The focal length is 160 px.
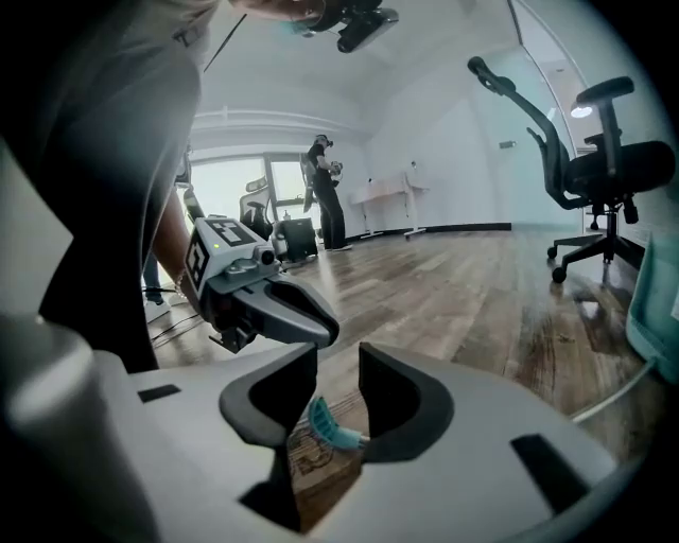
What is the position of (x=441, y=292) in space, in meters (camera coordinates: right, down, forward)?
(0.365, 0.091, 0.512)

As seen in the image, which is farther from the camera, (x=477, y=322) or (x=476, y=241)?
(x=476, y=241)

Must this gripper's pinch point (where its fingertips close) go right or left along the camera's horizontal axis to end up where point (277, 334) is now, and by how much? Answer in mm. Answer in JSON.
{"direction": "left", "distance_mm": 47}

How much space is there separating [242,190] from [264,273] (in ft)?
9.220

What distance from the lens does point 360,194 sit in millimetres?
2644

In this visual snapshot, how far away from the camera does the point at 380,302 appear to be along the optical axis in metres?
0.548

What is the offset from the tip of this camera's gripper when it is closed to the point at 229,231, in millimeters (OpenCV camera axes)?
(-124, -95, 59)

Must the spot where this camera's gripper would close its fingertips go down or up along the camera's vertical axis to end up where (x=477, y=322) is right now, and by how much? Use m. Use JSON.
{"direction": "down", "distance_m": 0.086}

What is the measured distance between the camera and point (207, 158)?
1.833 meters

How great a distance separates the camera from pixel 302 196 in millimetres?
2716

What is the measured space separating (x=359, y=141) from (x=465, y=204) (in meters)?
2.364

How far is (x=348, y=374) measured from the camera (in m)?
0.284

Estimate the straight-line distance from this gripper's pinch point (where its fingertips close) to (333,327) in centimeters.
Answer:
3.4

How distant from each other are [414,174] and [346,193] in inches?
50.39

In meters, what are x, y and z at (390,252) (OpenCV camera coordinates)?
(0.440, -0.120, 1.336)

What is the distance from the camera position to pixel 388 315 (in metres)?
0.458

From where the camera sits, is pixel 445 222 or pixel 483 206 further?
pixel 445 222

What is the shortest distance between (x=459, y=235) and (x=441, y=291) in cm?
152.3

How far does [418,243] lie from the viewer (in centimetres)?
151.8

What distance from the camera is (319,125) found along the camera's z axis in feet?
7.080

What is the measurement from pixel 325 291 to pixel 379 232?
2.696m

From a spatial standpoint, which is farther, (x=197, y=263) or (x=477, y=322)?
(x=477, y=322)

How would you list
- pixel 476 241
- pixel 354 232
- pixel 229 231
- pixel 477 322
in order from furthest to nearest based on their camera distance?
pixel 354 232
pixel 476 241
pixel 477 322
pixel 229 231

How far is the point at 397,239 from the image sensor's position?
211.3 cm

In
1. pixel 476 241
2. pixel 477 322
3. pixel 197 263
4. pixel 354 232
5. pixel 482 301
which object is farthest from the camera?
pixel 354 232

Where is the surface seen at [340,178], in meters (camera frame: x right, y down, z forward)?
(0.004, -1.619, 2.717)

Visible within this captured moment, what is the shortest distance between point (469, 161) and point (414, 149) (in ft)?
2.974
